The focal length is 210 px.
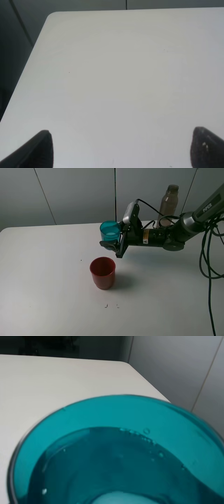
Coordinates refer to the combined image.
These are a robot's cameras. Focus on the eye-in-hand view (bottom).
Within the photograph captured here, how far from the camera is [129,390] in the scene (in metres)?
0.489

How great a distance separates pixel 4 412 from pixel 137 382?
12.00 inches

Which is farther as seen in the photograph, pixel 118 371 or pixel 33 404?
pixel 118 371

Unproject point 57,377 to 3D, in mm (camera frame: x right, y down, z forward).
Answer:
(-128, -101, 499)

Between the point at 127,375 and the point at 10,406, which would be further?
the point at 127,375

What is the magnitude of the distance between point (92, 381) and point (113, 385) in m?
0.051

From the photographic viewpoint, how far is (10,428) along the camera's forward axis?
33.3cm

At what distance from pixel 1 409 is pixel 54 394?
0.103 meters

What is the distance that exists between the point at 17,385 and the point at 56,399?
0.316 feet

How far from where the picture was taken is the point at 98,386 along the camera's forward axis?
1.594 feet

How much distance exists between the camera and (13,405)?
15.06 inches

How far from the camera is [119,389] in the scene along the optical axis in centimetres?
48.9

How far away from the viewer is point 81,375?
20.59 inches

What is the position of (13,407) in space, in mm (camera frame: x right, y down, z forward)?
(-174, -23, 379)

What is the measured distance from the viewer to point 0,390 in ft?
1.377

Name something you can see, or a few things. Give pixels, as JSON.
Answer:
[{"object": "teal cup", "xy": [115, 423]}]

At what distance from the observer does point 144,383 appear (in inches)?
20.81
